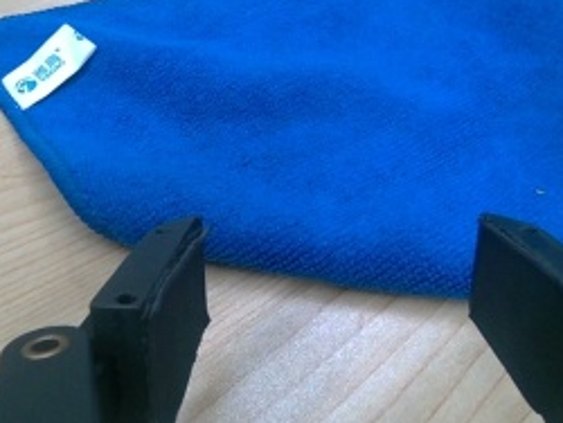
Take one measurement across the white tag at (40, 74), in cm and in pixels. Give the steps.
Real size ≈ 3.5 cm
Endpoints: (13, 99), (82, 37)
Size in the image = √((82 - 13)² + (99 - 37)²) = 93 px
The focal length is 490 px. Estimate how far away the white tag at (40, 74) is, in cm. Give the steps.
Distance = focal length × real size / size in the image = 490 × 3.5 / 93 = 18.4 cm
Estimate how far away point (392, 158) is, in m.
0.166
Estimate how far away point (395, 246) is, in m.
0.144
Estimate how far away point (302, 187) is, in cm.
15.8
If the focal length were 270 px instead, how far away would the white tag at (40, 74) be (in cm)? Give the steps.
Distance = focal length × real size / size in the image = 270 × 3.5 / 93 = 10.2 cm
